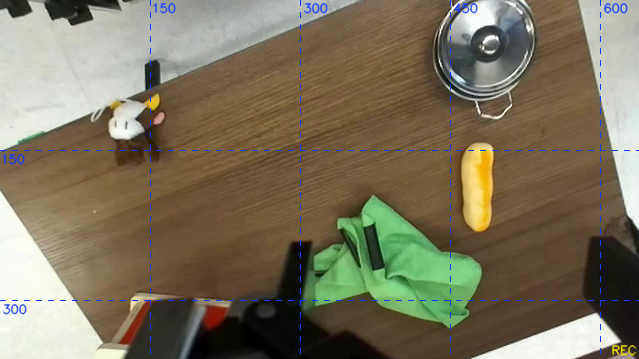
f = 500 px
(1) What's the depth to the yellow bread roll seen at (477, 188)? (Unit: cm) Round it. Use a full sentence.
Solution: The camera's distance to the yellow bread roll seen at (477, 188) comes out to 51 centimeters.
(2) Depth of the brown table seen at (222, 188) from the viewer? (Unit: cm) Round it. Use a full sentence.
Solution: The estimated depth of the brown table seen at (222, 188) from the camera is 55 centimeters.
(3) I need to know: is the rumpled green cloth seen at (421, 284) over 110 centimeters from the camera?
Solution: No
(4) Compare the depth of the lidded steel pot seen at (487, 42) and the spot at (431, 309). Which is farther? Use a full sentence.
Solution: Between the lidded steel pot seen at (487, 42) and the spot at (431, 309), the greater distance from the camera belongs to the spot at (431, 309).
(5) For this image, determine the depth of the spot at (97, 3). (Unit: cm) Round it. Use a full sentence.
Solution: Looking through the camera, the spot at (97, 3) is about 57 centimeters away.
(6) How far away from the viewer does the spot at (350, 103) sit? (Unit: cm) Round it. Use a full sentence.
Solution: The range from the camera to the spot at (350, 103) is 51 centimeters.
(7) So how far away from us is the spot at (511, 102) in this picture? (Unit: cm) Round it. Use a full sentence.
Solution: The spot at (511, 102) lies at roughly 50 centimeters from the camera.
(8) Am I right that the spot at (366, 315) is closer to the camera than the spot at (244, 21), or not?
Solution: Yes
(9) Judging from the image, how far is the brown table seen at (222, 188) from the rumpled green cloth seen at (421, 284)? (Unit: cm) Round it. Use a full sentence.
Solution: The distance of the brown table seen at (222, 188) from the rumpled green cloth seen at (421, 284) is about 24 centimeters.
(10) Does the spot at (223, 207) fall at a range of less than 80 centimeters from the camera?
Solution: Yes
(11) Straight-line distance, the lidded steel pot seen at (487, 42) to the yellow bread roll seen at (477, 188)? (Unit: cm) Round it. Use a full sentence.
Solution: Going straight from the lidded steel pot seen at (487, 42) to the yellow bread roll seen at (477, 188) covers 15 centimeters.
